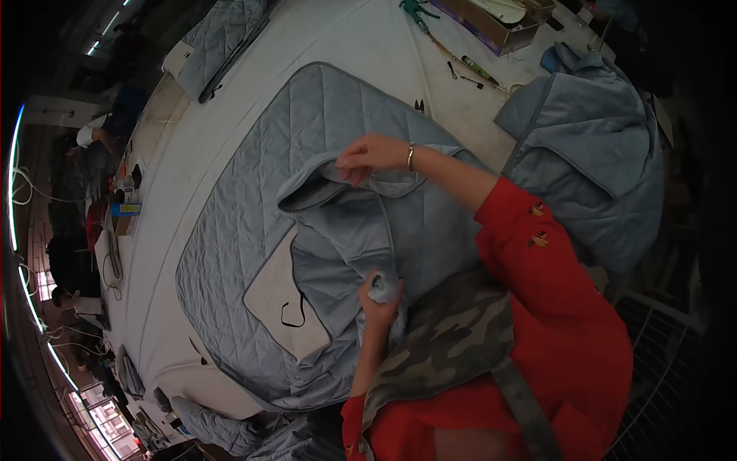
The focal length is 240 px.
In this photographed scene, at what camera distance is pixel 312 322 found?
1.660 ft

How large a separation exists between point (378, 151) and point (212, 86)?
88.0 cm

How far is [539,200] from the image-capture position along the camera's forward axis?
10.33 inches

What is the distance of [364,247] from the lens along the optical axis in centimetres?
49.1

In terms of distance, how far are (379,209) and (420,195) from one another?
102mm

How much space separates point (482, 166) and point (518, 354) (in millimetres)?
459

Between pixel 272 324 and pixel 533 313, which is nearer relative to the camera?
pixel 533 313

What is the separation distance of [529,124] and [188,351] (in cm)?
145.0

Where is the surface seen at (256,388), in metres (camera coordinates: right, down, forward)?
(-0.350, 0.509, 0.658)

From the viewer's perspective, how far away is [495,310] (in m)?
0.208

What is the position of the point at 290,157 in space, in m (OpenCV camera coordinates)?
(-0.176, -0.230, 0.588)

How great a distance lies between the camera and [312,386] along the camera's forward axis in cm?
57.2

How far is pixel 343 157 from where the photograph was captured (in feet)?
1.164

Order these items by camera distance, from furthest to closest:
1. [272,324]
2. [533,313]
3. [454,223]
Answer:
[272,324], [454,223], [533,313]

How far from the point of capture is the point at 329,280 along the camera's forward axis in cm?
50.4

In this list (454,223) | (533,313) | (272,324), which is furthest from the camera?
(272,324)

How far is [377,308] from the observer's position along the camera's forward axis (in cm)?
35.6

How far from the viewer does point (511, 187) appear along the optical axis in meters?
0.278

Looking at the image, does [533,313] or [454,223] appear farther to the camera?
[454,223]

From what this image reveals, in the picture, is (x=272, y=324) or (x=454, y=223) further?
(x=272, y=324)

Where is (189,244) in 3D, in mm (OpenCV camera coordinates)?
(-634, 6, 732)

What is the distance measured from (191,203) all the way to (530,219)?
976mm

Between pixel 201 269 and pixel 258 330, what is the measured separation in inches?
12.30
